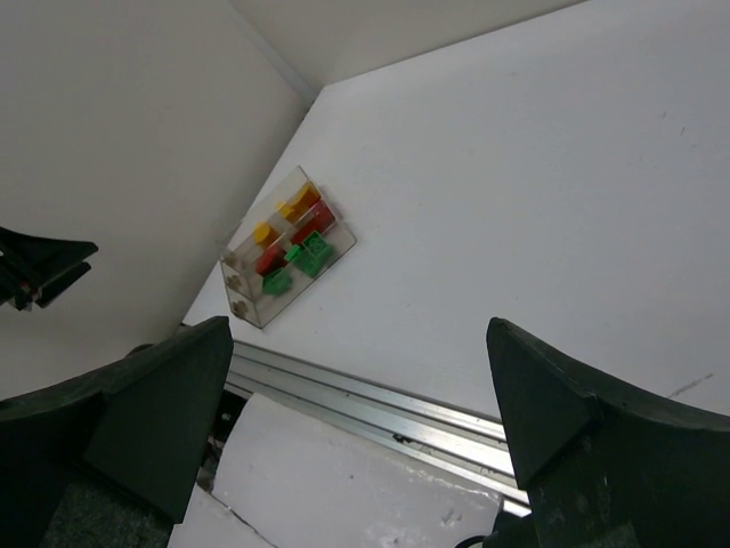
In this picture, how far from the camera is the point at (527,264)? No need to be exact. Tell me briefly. 527 millimetres or so.
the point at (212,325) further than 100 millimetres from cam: Yes
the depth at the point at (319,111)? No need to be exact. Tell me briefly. It's roughly 1100 millimetres from the lens.
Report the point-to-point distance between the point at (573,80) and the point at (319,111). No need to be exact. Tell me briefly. Estimated: 629 millimetres.
